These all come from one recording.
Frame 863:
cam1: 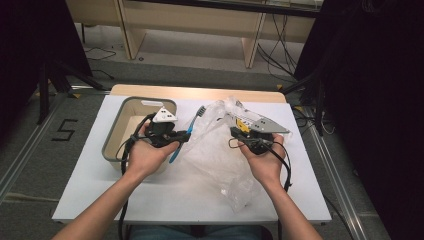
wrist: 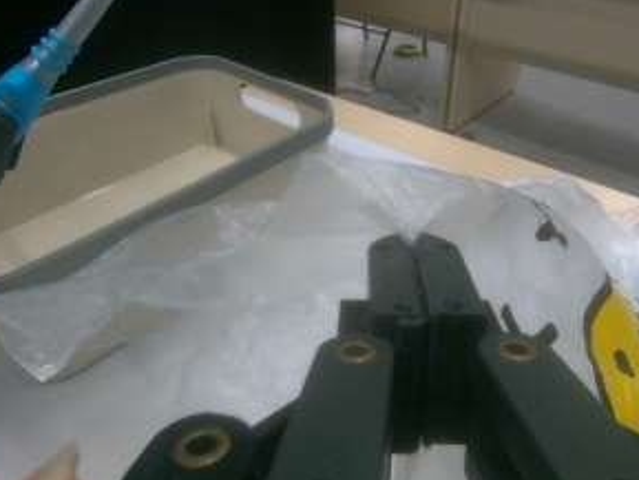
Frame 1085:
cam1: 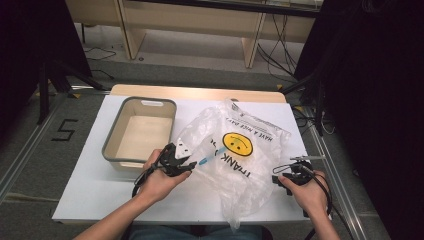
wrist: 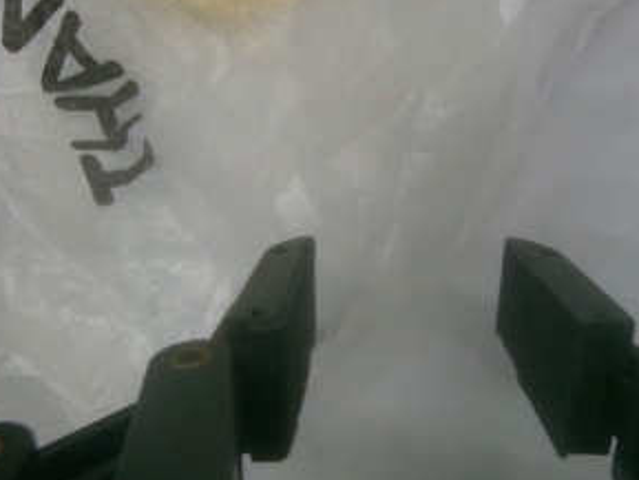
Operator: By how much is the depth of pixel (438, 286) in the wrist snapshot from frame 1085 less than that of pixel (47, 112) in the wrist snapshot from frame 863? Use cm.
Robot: 26.9 centimeters.
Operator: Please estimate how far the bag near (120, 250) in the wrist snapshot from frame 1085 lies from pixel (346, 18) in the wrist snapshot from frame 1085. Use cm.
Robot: 10.6 centimeters.
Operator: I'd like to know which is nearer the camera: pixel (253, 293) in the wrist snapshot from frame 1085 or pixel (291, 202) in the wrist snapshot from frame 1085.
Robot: Pixel (253, 293) in the wrist snapshot from frame 1085.
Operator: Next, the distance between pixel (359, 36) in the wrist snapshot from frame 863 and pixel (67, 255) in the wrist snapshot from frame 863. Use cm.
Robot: 276.5 centimeters.
